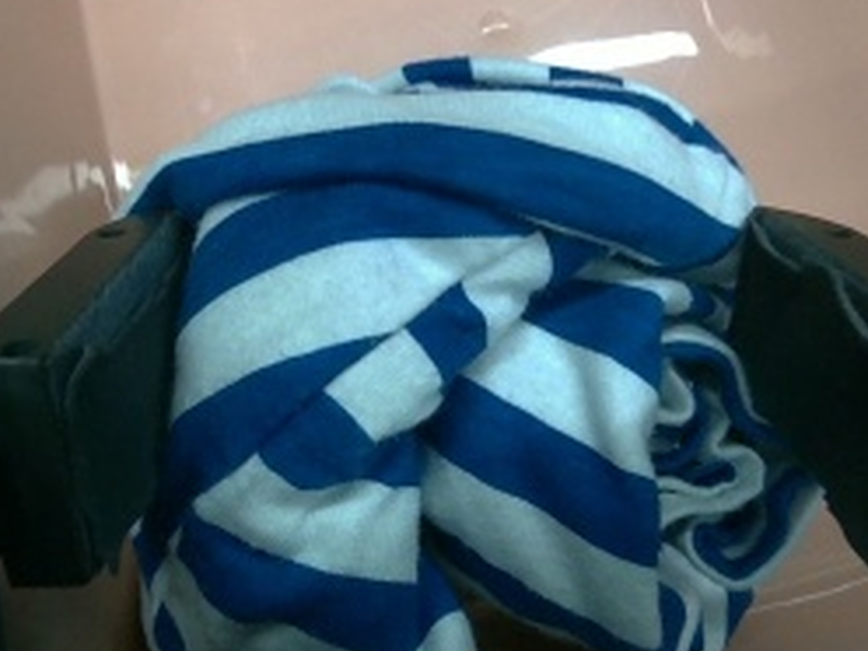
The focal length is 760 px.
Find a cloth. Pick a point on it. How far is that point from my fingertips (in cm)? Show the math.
Where the fingertips would meet: pixel (480, 297), depth ≈ 11.2 cm
Cloth: pixel (442, 390), depth ≈ 8.9 cm
Forward = object depth − fingertip depth = 8.9 − 11.2 = -2.3 cm
Right of the fingertips ≈ -0.6 cm
Down from the fingertips ≈ 1.0 cm
Distance = √(forward² + right² + down²) = √((-2.3)² + (-0.6)² + 1.0²) = 2.6 cm
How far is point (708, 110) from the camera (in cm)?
16.9
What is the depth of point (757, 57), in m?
0.17
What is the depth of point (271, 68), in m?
0.17
